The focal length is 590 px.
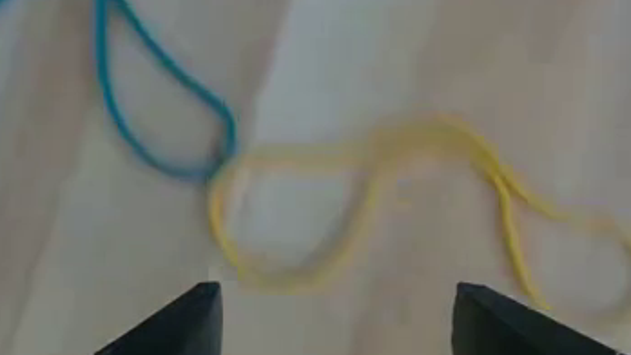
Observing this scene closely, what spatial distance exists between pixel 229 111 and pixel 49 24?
2.32 inches

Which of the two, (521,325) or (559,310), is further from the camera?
(559,310)

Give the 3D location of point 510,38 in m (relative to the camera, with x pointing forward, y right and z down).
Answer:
(0.188, 0.060, -0.043)

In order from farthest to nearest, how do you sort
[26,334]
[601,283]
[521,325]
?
[601,283], [26,334], [521,325]

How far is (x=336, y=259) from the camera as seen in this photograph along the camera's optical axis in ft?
0.554

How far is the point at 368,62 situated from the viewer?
0.181 m

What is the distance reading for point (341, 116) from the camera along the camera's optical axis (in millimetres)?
177

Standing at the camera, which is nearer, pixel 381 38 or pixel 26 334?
pixel 26 334

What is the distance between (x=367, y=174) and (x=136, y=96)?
7.1cm

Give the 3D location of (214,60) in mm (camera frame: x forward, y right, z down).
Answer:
(176, -30, -34)

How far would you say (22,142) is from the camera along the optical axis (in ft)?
0.544

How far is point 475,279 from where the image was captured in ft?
0.565

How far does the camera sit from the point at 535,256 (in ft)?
0.575

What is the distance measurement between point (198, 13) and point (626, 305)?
0.506 ft

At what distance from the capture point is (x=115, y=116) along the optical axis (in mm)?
169

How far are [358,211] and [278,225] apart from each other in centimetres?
2.4

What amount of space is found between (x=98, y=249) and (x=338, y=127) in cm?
7.7

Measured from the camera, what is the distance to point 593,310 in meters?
0.174

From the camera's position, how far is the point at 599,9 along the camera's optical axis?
19.2cm

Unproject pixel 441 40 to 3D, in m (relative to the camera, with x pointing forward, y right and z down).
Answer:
(0.185, 0.038, -0.042)

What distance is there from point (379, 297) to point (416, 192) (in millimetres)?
33

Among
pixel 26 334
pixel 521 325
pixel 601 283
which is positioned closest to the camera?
pixel 521 325

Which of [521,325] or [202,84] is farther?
[202,84]
